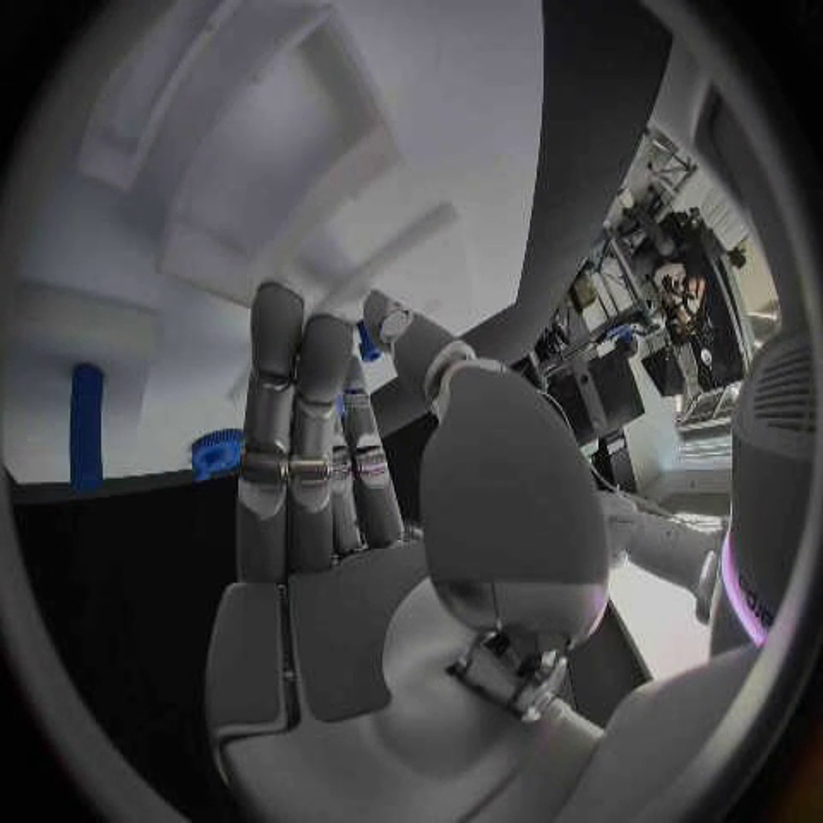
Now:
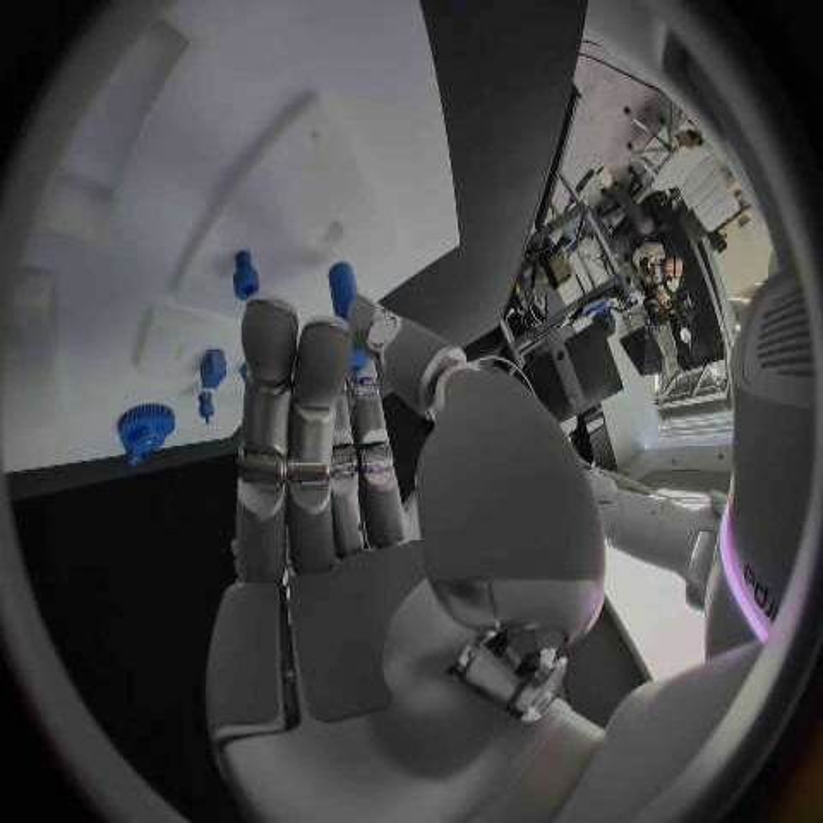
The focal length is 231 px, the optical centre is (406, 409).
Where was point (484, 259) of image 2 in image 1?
[529, 307]
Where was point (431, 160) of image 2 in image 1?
[511, 245]
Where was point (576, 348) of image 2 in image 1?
[600, 372]
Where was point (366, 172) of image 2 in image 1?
[466, 256]
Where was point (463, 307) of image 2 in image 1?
[504, 343]
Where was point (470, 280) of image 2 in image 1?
[515, 323]
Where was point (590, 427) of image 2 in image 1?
[611, 449]
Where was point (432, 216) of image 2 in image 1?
[501, 283]
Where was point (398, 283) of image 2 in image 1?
[461, 331]
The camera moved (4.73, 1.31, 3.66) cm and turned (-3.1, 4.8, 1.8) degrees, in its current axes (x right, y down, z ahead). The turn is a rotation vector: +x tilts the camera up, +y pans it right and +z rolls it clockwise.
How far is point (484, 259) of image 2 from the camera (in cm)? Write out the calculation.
In image 1: (529, 307)
Lens distortion: too large to triangulate
Estimated depth: about 24.9 cm
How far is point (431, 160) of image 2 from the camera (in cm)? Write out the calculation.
In image 1: (511, 245)
Lens distortion: too large to triangulate
Estimated depth: about 10.7 cm
